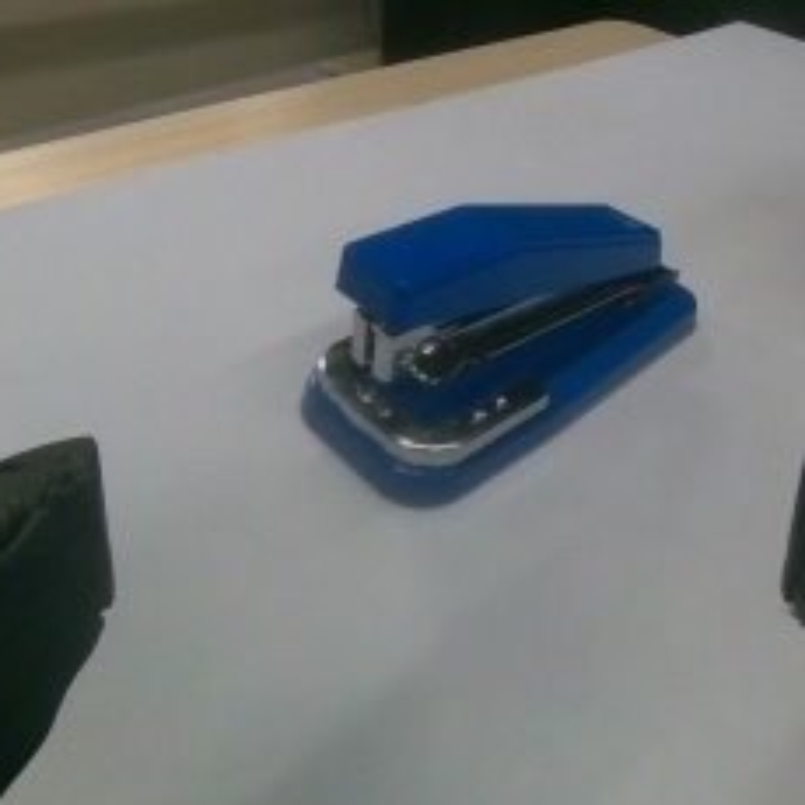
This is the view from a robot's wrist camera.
Along its longest axis, the blue stapler near x=488, y=295 measures 4.5 in.
The scene depth at the blue stapler near x=488, y=295 is 7.4 in.
